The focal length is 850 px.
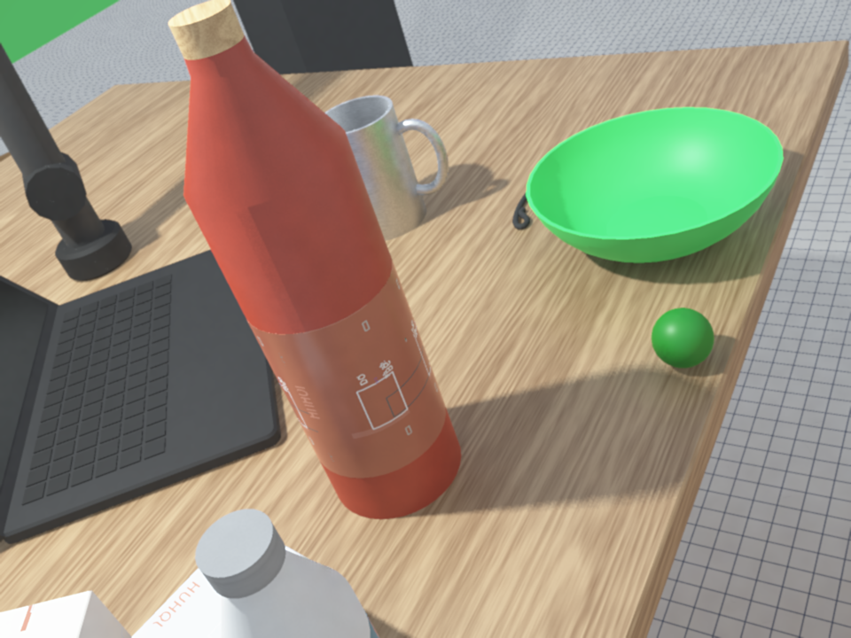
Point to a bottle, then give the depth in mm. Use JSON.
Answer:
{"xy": [311, 272], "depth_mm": 424}

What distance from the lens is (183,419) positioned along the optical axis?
65.4 centimetres

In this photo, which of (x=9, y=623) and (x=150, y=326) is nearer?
(x=9, y=623)

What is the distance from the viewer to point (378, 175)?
76.4cm

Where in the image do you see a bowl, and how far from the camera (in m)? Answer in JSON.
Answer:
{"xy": [655, 182], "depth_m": 0.738}

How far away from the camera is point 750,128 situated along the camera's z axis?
682mm

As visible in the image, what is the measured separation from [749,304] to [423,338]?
0.793ft

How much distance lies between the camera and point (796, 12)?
8.699 feet

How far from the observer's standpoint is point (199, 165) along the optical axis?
0.41 meters

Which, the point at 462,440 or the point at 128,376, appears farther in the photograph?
the point at 128,376

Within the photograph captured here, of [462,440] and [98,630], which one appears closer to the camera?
[98,630]

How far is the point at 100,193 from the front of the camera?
109.3 centimetres

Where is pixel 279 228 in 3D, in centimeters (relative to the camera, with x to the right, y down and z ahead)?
(-7.0, -4.3, 40.7)

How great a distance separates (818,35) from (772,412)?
1.53 meters

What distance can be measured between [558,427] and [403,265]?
0.26 m

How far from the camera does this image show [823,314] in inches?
63.13

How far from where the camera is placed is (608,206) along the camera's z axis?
2.408 feet

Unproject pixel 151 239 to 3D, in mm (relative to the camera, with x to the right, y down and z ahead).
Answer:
(-305, -88, 946)

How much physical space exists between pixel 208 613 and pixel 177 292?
43.9 cm
